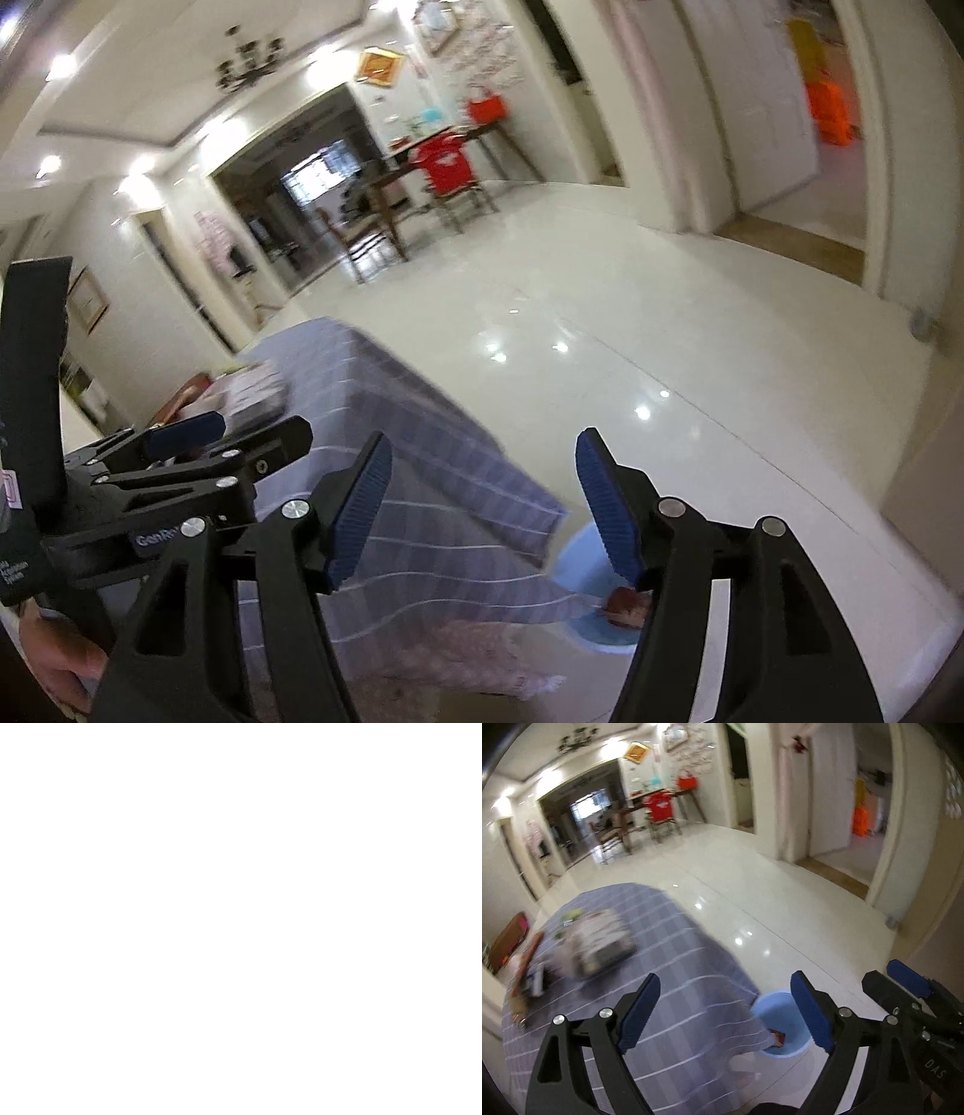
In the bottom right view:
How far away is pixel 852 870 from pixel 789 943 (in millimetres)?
1232

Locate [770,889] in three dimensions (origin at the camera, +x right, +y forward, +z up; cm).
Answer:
(35.1, 140.2, 27.3)

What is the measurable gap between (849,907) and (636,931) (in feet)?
4.684

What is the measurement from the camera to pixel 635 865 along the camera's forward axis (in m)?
2.064

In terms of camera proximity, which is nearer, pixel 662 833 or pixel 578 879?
pixel 578 879

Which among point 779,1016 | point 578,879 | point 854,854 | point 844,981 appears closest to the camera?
point 779,1016

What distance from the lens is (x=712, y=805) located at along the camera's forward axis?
2.505 m

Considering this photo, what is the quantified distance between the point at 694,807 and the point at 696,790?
373 millimetres

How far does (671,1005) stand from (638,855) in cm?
268.0

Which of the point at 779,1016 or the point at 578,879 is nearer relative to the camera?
the point at 779,1016

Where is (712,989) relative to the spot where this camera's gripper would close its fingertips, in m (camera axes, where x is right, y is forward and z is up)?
(-0.014, 0.058, -0.033)

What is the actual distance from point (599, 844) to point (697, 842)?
1586 mm

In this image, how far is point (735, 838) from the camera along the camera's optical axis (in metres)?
2.210

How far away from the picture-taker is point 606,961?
205 mm

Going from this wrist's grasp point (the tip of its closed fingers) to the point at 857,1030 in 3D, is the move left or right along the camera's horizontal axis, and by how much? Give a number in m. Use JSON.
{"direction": "right", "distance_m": 0.054}

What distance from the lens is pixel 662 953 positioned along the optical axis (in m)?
0.214

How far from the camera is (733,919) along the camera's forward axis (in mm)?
1232

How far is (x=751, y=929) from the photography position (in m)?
1.149

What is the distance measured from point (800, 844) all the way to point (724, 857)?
799 mm

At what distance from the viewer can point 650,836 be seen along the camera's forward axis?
285.7 centimetres

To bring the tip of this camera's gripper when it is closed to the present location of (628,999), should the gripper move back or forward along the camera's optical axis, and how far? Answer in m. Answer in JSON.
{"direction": "back", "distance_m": 0.054}

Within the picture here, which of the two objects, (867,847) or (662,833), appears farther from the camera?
(662,833)

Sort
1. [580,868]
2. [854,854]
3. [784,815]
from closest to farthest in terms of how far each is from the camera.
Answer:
[784,815], [854,854], [580,868]

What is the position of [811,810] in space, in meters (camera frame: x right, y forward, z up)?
(0.782, 1.333, 1.050)

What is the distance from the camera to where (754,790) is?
1.356m

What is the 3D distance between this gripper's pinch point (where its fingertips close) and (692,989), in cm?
6.3

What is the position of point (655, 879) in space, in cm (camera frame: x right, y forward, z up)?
(-70.8, 173.0, 45.1)
